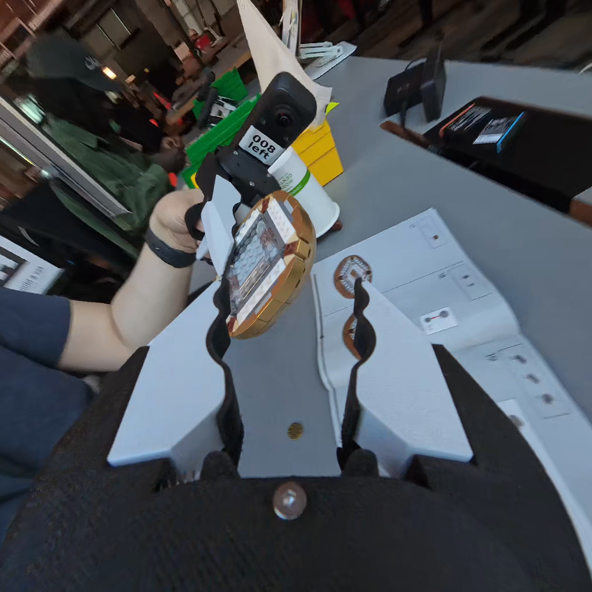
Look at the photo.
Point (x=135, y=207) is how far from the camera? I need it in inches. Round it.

Looks like 41 inches.

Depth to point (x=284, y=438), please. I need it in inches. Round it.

11 inches, roughly.

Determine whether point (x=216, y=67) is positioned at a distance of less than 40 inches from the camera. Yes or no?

No.

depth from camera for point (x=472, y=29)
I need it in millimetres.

Roughly 2100 millimetres.

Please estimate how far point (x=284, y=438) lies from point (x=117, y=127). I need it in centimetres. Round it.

Looks like 146 centimetres.

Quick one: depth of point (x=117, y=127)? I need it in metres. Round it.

It's about 1.21 metres away.

